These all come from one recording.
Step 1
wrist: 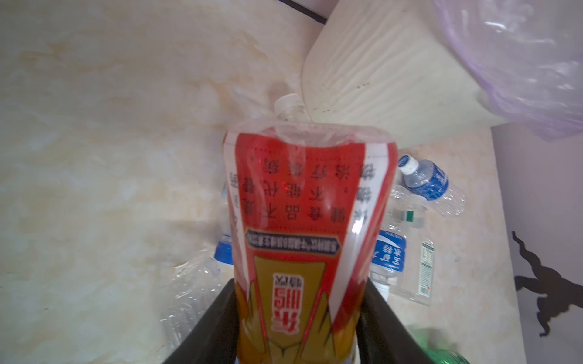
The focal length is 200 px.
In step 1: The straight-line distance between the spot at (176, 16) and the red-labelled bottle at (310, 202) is 13.3 inches.
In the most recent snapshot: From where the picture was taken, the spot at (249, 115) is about 11.6 inches away.
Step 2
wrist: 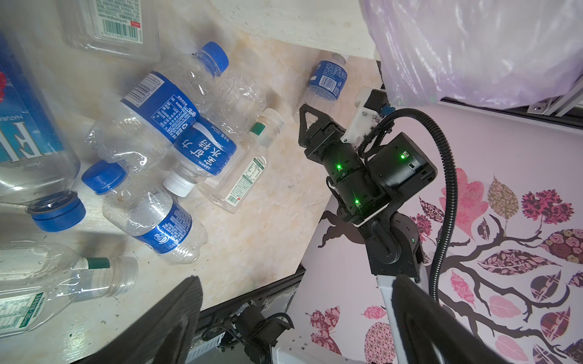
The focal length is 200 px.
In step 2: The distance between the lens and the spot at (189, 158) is 9.2 inches.
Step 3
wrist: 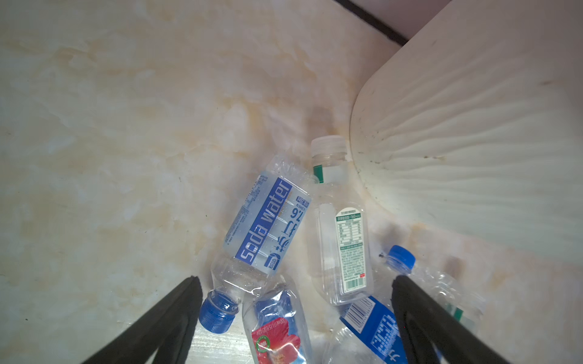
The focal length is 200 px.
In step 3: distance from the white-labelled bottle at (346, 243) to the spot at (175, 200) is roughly 7.1 inches
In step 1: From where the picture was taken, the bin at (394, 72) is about 7.8 inches away.
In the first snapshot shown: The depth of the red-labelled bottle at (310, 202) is 2.2 inches.
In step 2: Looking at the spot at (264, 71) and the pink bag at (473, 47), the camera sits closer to the pink bag at (473, 47).
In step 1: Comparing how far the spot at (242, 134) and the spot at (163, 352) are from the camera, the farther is the spot at (163, 352).
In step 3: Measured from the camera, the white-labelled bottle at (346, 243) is 8.0 inches away.
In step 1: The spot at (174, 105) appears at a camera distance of 10.0 inches.
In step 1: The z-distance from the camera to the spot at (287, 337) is 2.6 inches.
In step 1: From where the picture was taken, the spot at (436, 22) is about 5.8 inches away.
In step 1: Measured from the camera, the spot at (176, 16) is 10.7 inches away.
